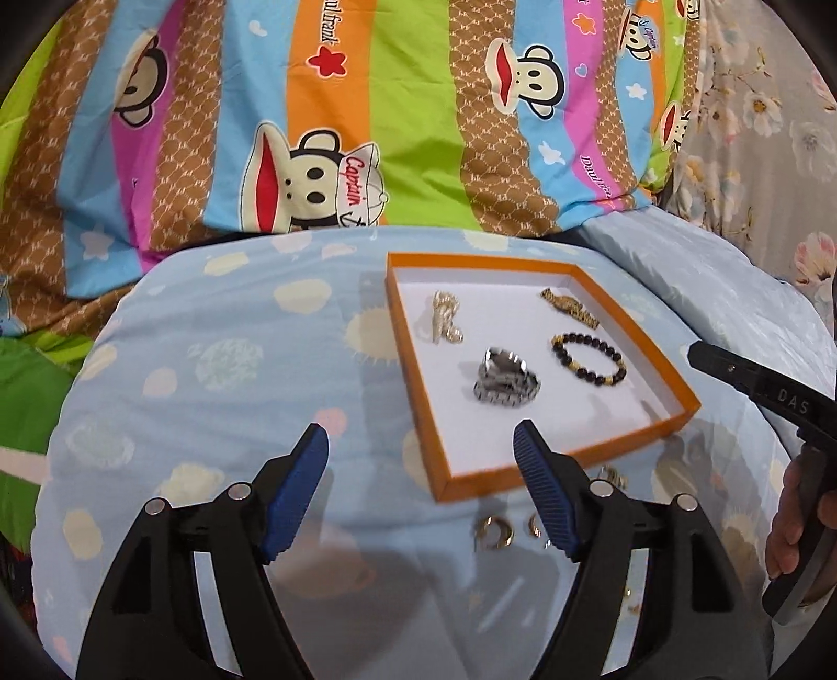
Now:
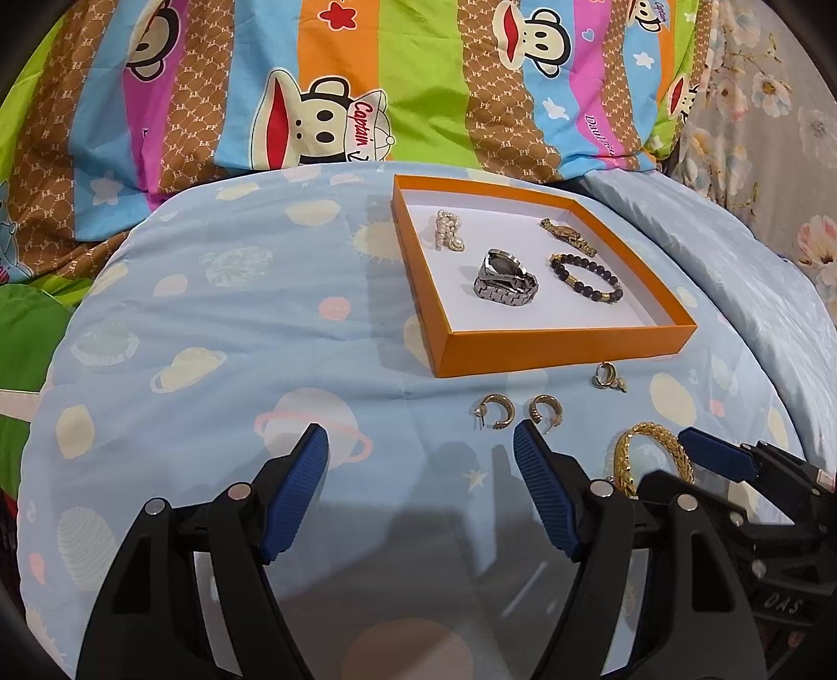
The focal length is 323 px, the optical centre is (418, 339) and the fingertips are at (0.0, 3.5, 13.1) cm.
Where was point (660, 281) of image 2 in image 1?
[663, 355]
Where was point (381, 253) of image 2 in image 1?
[375, 351]
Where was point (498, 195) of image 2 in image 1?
[497, 268]
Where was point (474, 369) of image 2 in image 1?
[474, 491]
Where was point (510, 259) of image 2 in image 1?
[511, 359]
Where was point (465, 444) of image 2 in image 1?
[464, 567]
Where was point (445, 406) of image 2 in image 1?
[445, 530]
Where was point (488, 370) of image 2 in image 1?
[487, 490]
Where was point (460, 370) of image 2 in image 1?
[459, 496]
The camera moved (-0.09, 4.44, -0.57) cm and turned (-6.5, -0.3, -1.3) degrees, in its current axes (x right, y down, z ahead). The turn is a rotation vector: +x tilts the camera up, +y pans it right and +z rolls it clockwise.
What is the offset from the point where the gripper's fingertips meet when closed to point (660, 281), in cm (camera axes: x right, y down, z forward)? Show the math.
Same point in image 1: (663, 355)
Lens distortion: too large to triangulate
Depth ~ 21.3 cm
Right of the camera ~ 20.5 cm
Down from the camera ~ -5.0 cm
From the fingertips = (right, down, depth) - fingertips = (20.5, -5.0, 21.3) - (0.0, 3.5, 13.1) = (20.5, -8.5, 8.2) cm
If I closed now, would that point be between the fingertips? no
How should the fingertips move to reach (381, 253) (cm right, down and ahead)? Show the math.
Same point in image 1: (375, 351)
Lens distortion: small
With the camera's turn undone = (375, 351) rotated by (6.5, 0.3, 1.3) degrees = (377, 313)
Disparity in y = 313 - 253 = 60 px
Pixels from centre = 313 - 339 = -26 px
Depth = (focal length * move down - pixels from centre * move ahead) / disparity = (323 * 4.44 - (-26) * (-0.57)) / 60 = (1434.12 - 14.82) / 60 = 1419.3 / 60 = 23.7 cm
Right of the camera ~ -2.8 cm
Down from the camera ~ -6.5 cm
From the fingertips = (right, down, depth) - fingertips = (-2.8, -6.5, 23.7) - (0.0, 3.5, 13.1) = (-2.8, -10.0, 10.6) cm
If I closed now, would that point be between the fingertips? no
